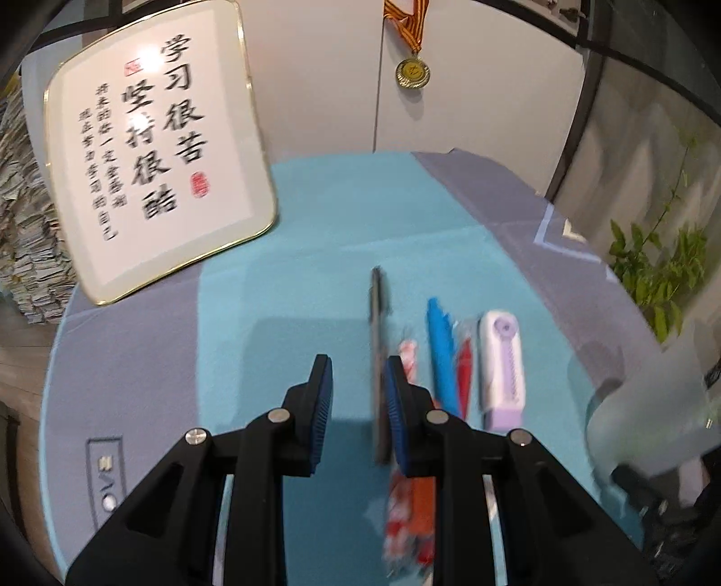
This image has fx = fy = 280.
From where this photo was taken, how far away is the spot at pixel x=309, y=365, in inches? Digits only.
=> 5.9
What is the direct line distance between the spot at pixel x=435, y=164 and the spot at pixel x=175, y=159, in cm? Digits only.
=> 30.4
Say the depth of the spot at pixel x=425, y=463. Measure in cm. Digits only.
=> 6.4
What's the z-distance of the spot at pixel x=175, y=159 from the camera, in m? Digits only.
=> 0.156
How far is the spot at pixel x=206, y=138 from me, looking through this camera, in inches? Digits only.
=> 6.4
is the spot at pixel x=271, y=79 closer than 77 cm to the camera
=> yes
